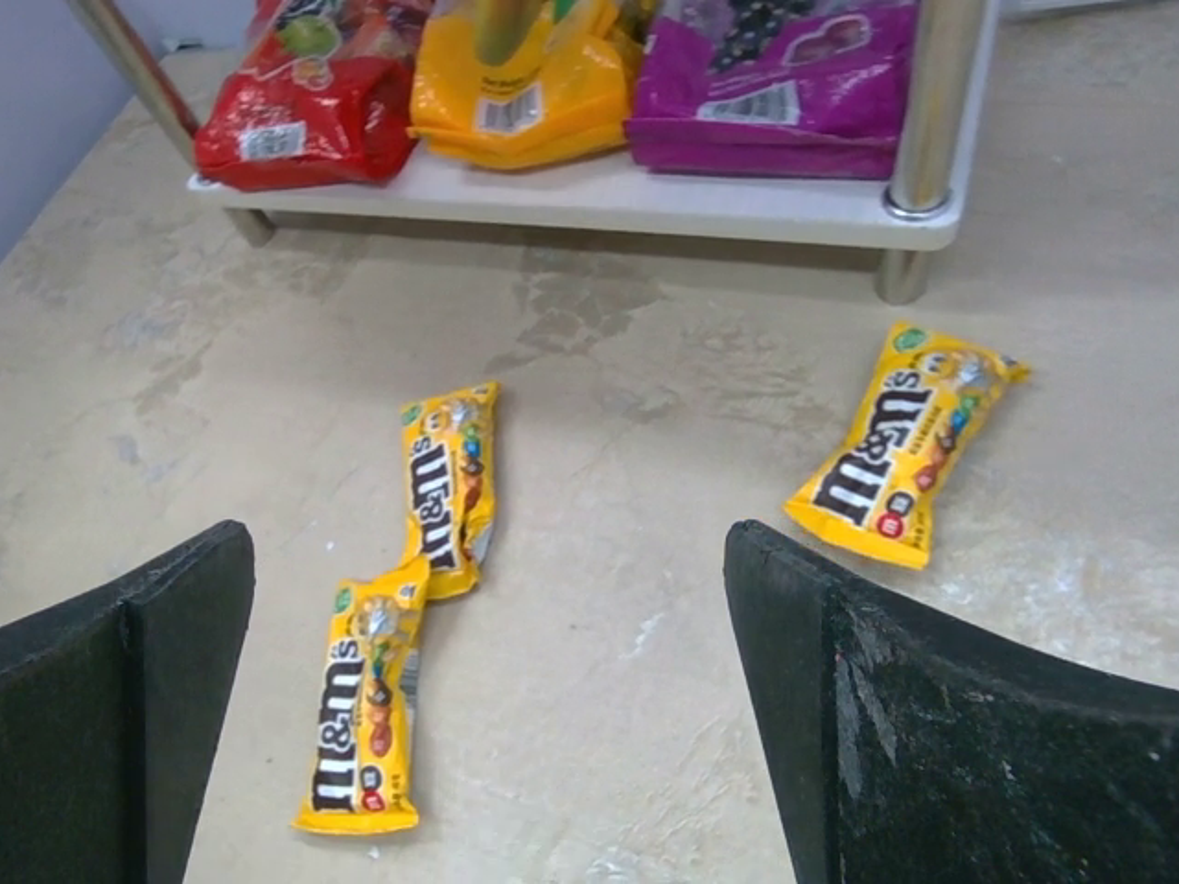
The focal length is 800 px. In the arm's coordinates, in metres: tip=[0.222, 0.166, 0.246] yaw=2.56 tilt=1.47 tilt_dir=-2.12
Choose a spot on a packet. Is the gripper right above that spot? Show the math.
Packet: pixel (940, 378)
Where the gripper would land: (663, 781)
Gap right in the image ≈ 0.149 m
Gap up in the image ≈ 0.160 m
Image right, in the arm's axes = (cos(yaw), sin(yaw)) = (cos(2.56), sin(2.56)) = (-0.836, 0.549)
Image up, in the arm's axes = (-sin(yaw), cos(yaw)) = (-0.549, -0.836)
Move = gap right · image right + gap up · image up = 0.149 · (-0.836, 0.549) + 0.160 · (-0.549, -0.836) = (-0.212, -0.052) m
Goal = tip + move = (0.222, 0.166) + (-0.212, -0.052) = (0.010, 0.114) m
Distance to move = √((-0.212)² + (-0.052)²) = 0.218 m
Lined up (within 0.02 m)? 0.218 ≥ 0.02, so no
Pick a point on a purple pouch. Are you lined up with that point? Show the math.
Purple pouch: pixel (778, 74)
Where the gripper would land: (663, 781)
Gap right in the image ≈ 0.103 m
Gap up in the image ≈ 0.294 m
Image right, in the arm's axes = (cos(yaw), sin(yaw)) = (cos(2.56), sin(2.56)) = (-0.836, 0.549)
Image up, in the arm's axes = (-sin(yaw), cos(yaw)) = (-0.549, -0.836)
Move = gap right · image right + gap up · image up = 0.103 · (-0.836, 0.549) + 0.294 · (-0.549, -0.836) = (-0.248, -0.189) m
Goal = tip + move = (0.222, 0.166) + (-0.248, -0.189) = (-0.026, -0.023) m
Distance to move = √((-0.248)² + (-0.189)²) = 0.312 m
Lined up (within 0.02 m)? 0.312 ≥ 0.02, so no
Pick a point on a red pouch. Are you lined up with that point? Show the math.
Red pouch: pixel (306, 127)
Where the gripper would land: (663, 781)
Gap right in the image ≈ -0.162 m
Gap up in the image ≈ 0.367 m
Image right, in the arm's axes = (cos(yaw), sin(yaw)) = (cos(2.56), sin(2.56)) = (-0.836, 0.549)
Image up, in the arm's axes = (-sin(yaw), cos(yaw)) = (-0.549, -0.836)
Move = gap right · image right + gap up · image up = -0.162 · (-0.836, 0.549) + 0.367 · (-0.549, -0.836) = (-0.066, -0.396) m
Goal = tip + move = (0.222, 0.166) + (-0.066, -0.396) = (0.156, -0.230) m
Distance to move = √((-0.066)² + (-0.396)²) = 0.401 m
Lined up (within 0.02 m)? 0.401 ≥ 0.02, so no
